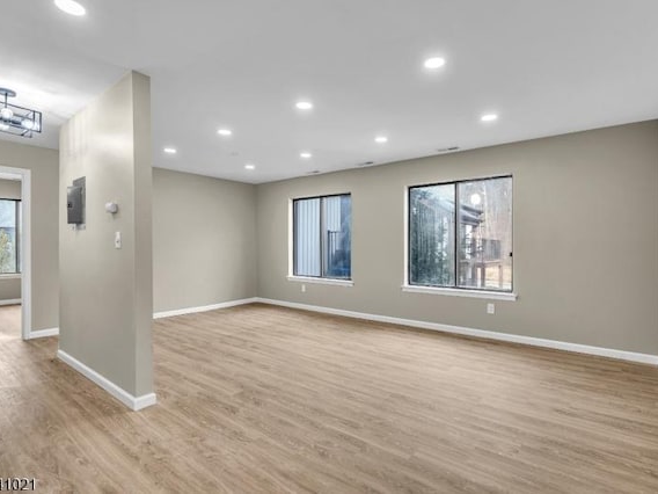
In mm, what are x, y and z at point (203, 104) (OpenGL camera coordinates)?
(-1206, 1371, -3525)

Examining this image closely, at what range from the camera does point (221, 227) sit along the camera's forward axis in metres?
7.33

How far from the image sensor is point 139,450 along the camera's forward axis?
7.56ft

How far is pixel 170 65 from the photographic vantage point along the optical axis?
275 cm

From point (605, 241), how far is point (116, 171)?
5016mm

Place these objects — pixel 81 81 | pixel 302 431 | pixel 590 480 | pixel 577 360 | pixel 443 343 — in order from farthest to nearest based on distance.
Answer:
pixel 443 343, pixel 577 360, pixel 81 81, pixel 302 431, pixel 590 480

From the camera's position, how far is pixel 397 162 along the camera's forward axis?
19.0 ft

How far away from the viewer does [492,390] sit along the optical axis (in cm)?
312

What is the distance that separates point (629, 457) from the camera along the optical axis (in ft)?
6.86

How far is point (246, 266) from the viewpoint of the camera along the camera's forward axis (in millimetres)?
7794

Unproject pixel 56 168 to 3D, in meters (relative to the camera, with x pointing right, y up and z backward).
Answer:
(-3.83, 1.10, -5.24)

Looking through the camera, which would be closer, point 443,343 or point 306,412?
point 306,412

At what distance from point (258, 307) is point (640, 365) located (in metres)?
5.91

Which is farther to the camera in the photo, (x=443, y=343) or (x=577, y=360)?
(x=443, y=343)

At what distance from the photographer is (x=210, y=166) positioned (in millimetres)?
6270

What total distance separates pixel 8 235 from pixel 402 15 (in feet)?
32.0

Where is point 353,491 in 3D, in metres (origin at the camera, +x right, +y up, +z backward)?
(0.13, -1.28, -1.88)

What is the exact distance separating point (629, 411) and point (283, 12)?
147 inches

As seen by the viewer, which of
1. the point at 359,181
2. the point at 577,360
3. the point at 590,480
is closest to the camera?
the point at 590,480

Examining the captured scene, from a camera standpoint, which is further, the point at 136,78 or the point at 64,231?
the point at 64,231

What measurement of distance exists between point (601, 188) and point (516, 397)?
2670mm

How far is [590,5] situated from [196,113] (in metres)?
3.35

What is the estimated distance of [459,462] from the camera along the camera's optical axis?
6.91ft
